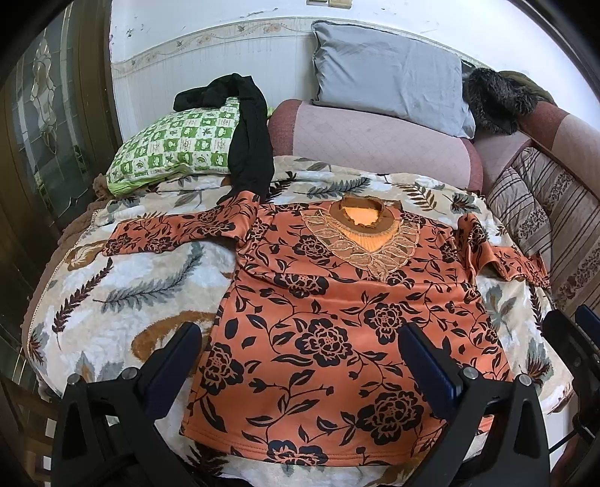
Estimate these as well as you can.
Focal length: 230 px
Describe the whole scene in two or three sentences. An orange long-sleeved top with a black floral print is spread out on a leaf-patterned blanket. Behind it are a green-and-white pillow with a black cloth draped over it, a large grey pillow and upholstered sofa cushions against a pale wall. Two dark gripper fingers reach in from the bottom of the view.
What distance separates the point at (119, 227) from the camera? 45.4 cm
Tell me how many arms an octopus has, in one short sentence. An octopus has eight arms.
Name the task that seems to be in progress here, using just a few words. Folding or laying out a garment
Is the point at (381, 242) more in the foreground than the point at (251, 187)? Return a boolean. True
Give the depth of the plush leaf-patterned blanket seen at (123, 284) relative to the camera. 34.1 cm
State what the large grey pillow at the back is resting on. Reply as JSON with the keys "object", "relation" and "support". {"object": "large grey pillow", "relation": "on", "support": "pinkish sofa backrest"}
